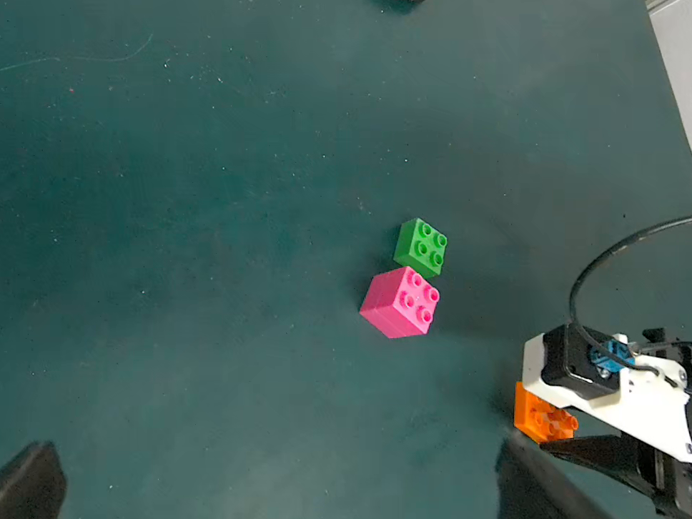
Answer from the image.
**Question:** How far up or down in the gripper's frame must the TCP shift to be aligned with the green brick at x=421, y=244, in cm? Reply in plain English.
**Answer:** For the arm to point straight at the green brick at x=421, y=244, its up/down shift in the tool frame is 10.0 cm down.

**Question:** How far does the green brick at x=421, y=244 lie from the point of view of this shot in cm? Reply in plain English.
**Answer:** From where the picture was taken, the green brick at x=421, y=244 is about 35.8 cm away.

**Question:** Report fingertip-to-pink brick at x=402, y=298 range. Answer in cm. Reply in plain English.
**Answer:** Right now, the pink brick at x=402, y=298 is 23.1 cm from the gripper tips.

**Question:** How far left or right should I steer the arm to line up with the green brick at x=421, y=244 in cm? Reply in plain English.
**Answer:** The side-to-side move that centers the gripper on the green brick at x=421, y=244 is 10.2 cm to the right.

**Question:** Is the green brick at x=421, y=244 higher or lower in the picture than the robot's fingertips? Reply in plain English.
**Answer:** In the picture, the green brick at x=421, y=244 appears higher than the robot's fingertips.

